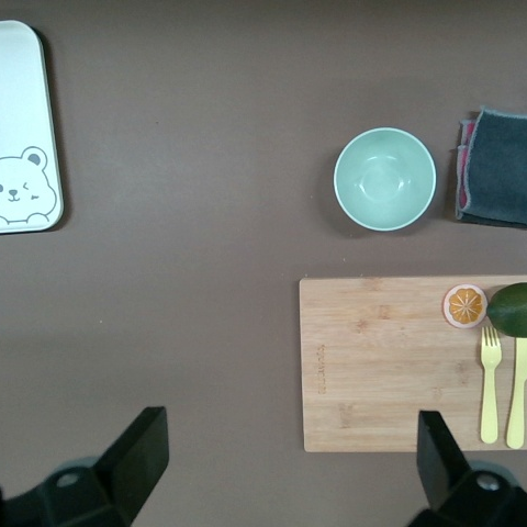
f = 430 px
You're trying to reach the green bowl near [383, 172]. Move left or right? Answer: To center on the green bowl, the arm must translate right.
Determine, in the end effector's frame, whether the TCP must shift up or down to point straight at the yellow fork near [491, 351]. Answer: To aim directly at the yellow fork near [491, 351], the end effector must shift, in its own frame, down.
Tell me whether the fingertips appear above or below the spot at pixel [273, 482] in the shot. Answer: In the shot, the fingertips are above the spot at pixel [273, 482].
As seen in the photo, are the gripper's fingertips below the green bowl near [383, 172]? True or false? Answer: True.
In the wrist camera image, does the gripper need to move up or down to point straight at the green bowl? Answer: Aiming the end effector at the green bowl requires, in the camera image, a move up.
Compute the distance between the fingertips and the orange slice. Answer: The orange slice sits 42.9 cm from the gripper's fingertips.
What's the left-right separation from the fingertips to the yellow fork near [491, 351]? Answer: For the fingers to line up with the yellow fork near [491, 351], the hand should shift 22.9 cm to the right.
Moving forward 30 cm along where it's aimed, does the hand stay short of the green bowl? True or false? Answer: True
